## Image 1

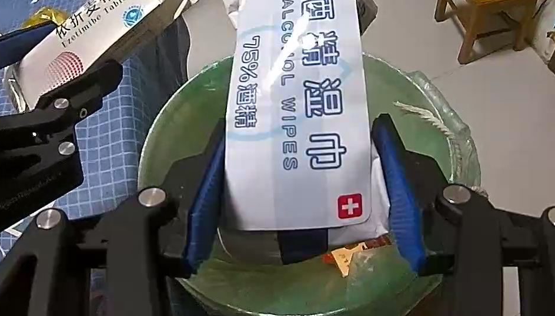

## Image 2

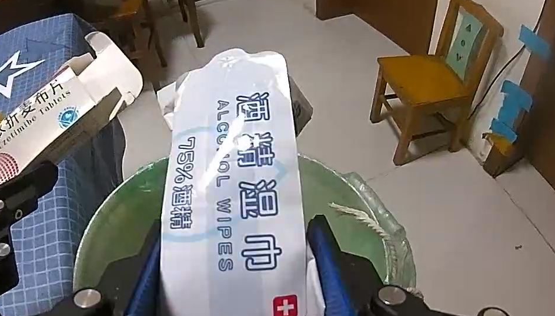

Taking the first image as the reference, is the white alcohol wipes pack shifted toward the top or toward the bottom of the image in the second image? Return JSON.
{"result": "toward the bottom"}
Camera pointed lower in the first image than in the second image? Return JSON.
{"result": "yes"}
